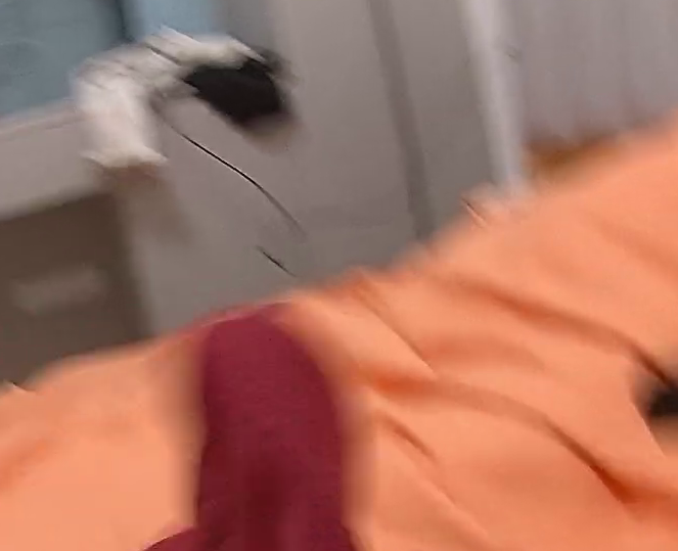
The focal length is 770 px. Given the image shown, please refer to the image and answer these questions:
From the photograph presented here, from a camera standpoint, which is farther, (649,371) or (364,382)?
(364,382)

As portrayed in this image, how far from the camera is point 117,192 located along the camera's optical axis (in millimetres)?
1718

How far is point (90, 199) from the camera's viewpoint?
2.153 metres

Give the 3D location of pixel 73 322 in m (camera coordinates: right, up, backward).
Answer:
(-0.767, -0.116, -2.142)

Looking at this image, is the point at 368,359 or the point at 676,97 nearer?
the point at 368,359

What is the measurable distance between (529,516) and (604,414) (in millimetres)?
89

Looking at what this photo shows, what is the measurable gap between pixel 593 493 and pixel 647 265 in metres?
0.207

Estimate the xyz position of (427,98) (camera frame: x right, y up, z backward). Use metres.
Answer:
(0.236, 0.478, -2.010)

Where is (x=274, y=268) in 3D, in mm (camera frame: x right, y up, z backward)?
(-154, 19, -1867)

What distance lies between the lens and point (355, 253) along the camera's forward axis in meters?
1.947

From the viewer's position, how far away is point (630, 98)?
125.9cm

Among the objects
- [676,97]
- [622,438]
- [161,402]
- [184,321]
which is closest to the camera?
[622,438]

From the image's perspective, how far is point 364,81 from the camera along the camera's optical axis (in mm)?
1939

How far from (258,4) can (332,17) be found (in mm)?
198

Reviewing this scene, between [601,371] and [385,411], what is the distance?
0.421 ft

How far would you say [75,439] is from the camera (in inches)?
22.04

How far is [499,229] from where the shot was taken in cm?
65.5

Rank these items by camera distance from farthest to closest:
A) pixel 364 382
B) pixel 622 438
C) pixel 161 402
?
pixel 161 402 > pixel 364 382 > pixel 622 438

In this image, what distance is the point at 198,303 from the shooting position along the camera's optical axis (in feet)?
5.892

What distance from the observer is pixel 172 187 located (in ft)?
5.768

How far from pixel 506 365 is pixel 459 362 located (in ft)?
0.121

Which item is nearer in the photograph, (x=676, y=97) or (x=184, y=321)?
(x=676, y=97)

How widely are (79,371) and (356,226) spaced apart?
98.1 cm
